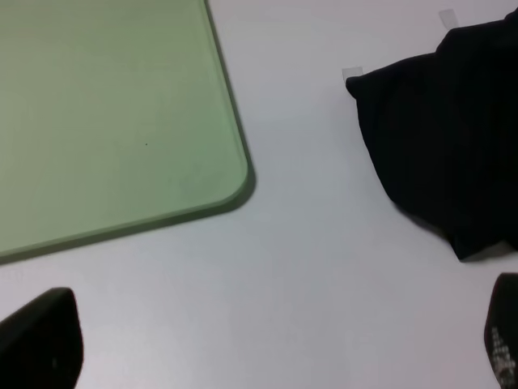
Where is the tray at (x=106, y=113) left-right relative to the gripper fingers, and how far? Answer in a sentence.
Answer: It comes to 142 mm left.
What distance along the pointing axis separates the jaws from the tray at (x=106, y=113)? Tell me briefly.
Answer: About 334 mm, forward only.
